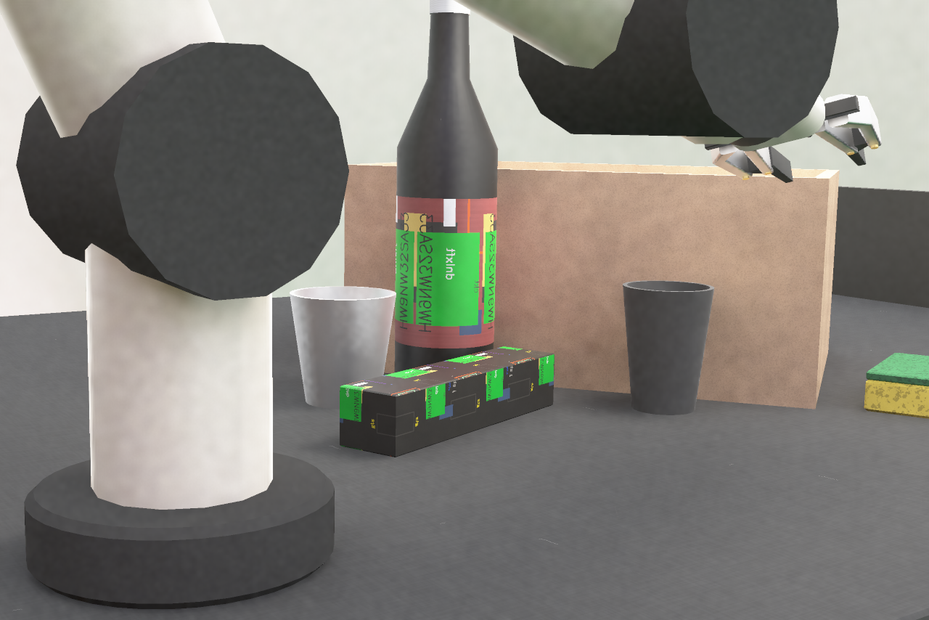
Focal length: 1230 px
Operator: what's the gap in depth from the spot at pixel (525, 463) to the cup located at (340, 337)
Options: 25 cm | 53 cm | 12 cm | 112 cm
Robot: 12 cm
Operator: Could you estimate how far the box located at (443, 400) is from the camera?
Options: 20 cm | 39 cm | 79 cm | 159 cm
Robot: 79 cm
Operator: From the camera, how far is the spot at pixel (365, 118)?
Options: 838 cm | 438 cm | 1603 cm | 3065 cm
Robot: 438 cm
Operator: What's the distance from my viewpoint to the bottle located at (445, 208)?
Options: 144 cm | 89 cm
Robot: 89 cm
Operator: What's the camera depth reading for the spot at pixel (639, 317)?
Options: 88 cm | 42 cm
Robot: 88 cm
